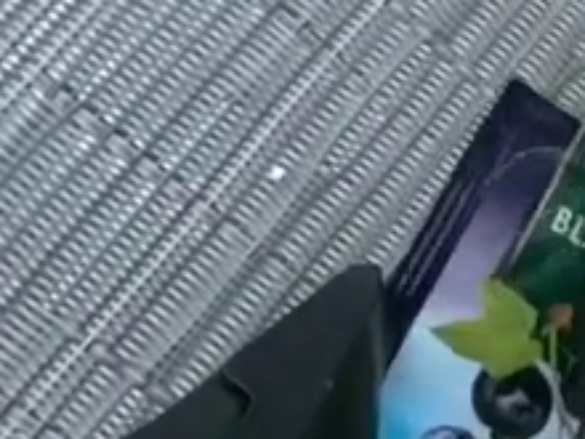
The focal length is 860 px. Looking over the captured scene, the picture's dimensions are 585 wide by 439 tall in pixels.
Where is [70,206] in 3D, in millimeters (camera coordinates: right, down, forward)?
(-23, -2, 96)

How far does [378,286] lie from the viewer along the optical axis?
99 mm

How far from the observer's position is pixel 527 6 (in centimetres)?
10.3

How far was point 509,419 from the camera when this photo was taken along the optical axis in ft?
0.341

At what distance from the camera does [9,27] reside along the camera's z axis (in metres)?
0.094

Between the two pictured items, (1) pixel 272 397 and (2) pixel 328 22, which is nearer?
(1) pixel 272 397

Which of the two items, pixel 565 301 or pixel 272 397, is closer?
pixel 272 397

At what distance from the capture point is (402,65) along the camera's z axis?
0.101 meters

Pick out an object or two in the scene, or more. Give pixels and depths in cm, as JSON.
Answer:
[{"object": "flat dark blackcurrant tea sachet", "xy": [549, 411], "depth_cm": 10.4}]

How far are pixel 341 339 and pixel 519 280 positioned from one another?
31mm

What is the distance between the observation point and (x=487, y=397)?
103mm

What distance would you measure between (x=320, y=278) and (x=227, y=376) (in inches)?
1.09

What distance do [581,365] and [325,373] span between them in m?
0.043

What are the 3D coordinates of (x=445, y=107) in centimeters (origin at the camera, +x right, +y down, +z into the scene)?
(1.9, -1.4, 10.3)

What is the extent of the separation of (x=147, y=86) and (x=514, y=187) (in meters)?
0.045

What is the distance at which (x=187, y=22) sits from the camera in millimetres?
97

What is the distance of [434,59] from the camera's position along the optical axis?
0.102 metres
